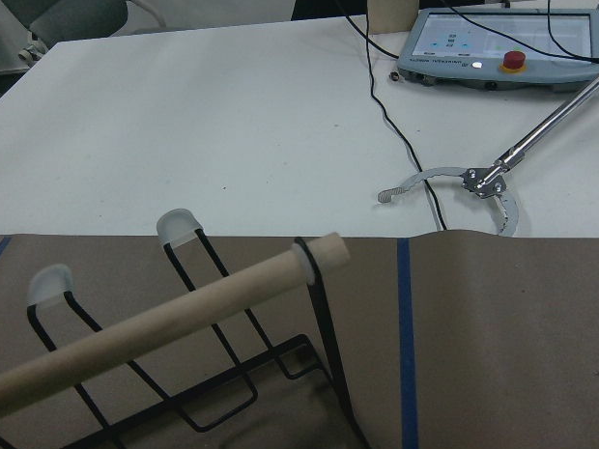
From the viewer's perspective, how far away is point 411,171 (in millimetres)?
601

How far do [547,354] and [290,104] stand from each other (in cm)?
56.3

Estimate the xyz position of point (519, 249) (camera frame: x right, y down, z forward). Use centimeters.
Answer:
(17.8, 2.0, 36.5)

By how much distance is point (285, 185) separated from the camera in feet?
2.025

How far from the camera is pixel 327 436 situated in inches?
11.30

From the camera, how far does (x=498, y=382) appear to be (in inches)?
11.69

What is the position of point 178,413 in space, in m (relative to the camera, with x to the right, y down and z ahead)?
(-0.081, 0.127, 0.300)

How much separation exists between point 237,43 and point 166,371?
0.776 m

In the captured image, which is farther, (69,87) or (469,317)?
(69,87)

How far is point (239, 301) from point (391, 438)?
7.15 inches

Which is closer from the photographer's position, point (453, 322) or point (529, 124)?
point (453, 322)

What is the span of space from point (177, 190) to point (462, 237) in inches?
16.26

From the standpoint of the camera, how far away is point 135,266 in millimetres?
413

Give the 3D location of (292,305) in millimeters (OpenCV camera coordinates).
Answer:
(-6, 65, 359)

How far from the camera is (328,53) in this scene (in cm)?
85.0

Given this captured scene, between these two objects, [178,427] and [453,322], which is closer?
[178,427]

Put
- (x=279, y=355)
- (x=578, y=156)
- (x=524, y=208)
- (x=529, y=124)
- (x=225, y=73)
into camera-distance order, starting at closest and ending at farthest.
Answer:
(x=279, y=355) → (x=524, y=208) → (x=578, y=156) → (x=529, y=124) → (x=225, y=73)

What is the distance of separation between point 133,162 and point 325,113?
1.022ft

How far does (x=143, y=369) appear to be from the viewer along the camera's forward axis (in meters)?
0.337

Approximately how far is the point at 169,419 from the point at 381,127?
0.506m

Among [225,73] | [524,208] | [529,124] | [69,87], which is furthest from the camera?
[69,87]

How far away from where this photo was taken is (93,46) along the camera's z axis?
1.037 m

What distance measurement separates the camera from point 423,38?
77.4 centimetres
